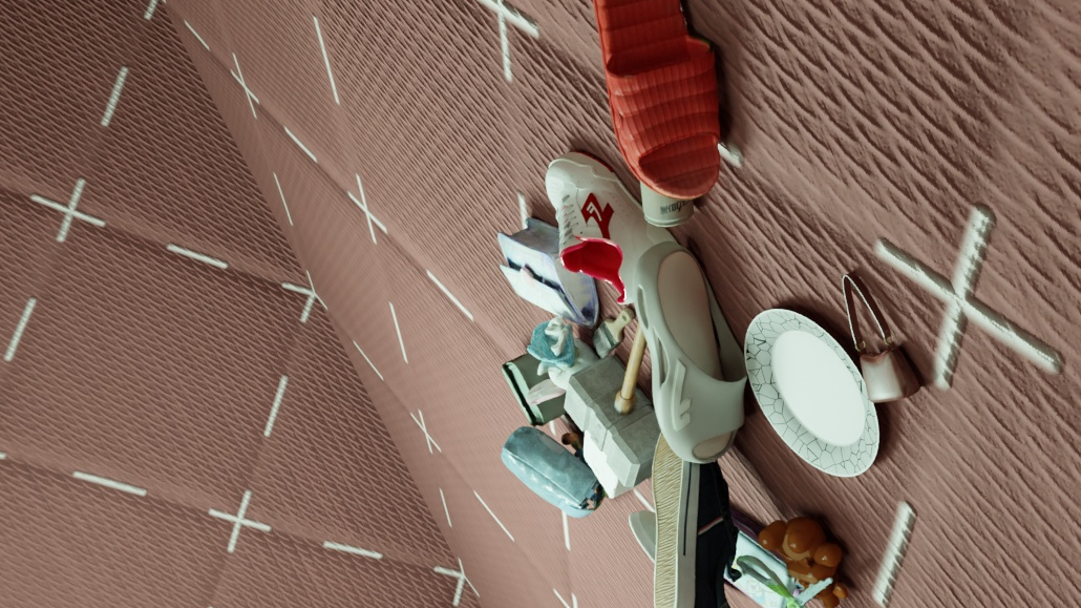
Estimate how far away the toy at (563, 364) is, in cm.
138.4
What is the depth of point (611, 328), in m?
1.306
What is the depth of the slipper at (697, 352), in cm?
106.2
